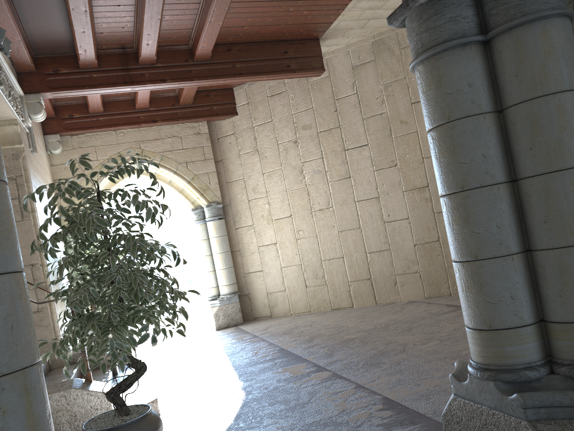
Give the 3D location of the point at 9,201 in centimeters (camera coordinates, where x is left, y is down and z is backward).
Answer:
(70, -9, -126)

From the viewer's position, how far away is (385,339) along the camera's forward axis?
14.5 feet

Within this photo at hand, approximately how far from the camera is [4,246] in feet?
3.93

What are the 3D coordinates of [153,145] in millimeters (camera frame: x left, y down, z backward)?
(1841, -1279, -6837)

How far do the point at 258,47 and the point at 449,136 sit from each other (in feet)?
14.9

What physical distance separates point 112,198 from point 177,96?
4.64 m

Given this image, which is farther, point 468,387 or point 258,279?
point 258,279

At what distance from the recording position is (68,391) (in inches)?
119

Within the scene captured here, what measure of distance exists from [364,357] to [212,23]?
3.31m

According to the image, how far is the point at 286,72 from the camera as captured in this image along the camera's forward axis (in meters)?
5.78

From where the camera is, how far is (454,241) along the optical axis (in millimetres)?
1695

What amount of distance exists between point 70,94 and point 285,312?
3855 millimetres

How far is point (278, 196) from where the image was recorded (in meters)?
6.93

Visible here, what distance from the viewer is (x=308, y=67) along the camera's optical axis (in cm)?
588

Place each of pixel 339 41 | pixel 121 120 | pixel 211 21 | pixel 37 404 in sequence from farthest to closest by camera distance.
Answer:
pixel 121 120 > pixel 339 41 > pixel 211 21 > pixel 37 404

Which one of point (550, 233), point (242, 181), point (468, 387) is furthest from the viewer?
point (242, 181)

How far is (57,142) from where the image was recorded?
6.32m

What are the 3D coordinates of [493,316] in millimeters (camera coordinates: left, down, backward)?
(-672, 252, -1617)

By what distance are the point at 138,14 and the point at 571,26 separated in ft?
12.9

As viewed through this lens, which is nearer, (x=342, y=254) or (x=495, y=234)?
(x=495, y=234)

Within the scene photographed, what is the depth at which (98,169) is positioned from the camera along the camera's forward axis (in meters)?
6.60

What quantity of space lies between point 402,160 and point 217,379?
11.7 ft

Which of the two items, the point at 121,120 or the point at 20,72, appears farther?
the point at 121,120
